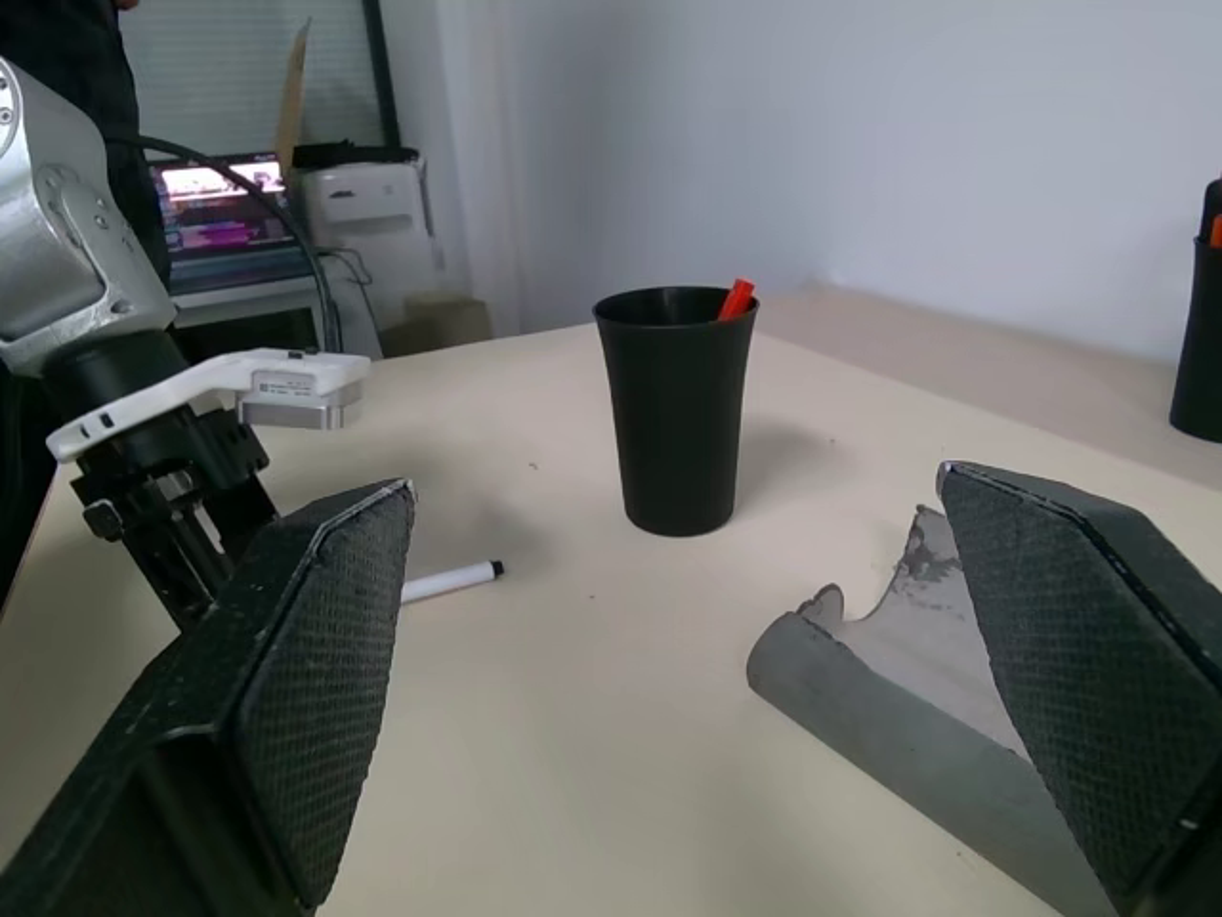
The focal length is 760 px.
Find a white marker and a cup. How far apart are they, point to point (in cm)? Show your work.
White marker: at (430, 587), depth ≈ 36.1 cm
Cup: at (673, 444), depth ≈ 37.0 cm
Gap across the image ≈ 13.5 cm
Depth gap = 37.0 - 36.1 = 0.9 cm
Total distance = sqrt(gap across the image^2 + depth gap^2) = sqrt(13.5^2 + 0.9^2) = 13.5 cm
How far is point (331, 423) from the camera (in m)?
0.278
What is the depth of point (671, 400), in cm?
35.7
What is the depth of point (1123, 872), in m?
0.066
